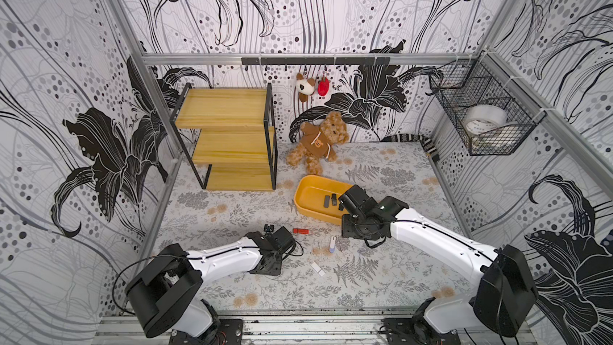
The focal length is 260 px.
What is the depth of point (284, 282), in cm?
84.8
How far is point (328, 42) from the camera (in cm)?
91.7
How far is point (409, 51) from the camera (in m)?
0.947
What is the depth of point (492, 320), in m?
0.445
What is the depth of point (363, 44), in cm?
92.4
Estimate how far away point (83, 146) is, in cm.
69.9
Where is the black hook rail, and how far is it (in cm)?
(244, 60), 92.0 cm
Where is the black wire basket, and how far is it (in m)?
(492, 110), 0.726 m
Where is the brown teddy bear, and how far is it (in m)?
(319, 142), 1.122 m
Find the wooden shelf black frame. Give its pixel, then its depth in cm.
(227, 135), 103.9 cm
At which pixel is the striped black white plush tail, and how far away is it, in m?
(425, 141), 1.234 m
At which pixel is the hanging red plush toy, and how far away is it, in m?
(323, 85), 0.959 m
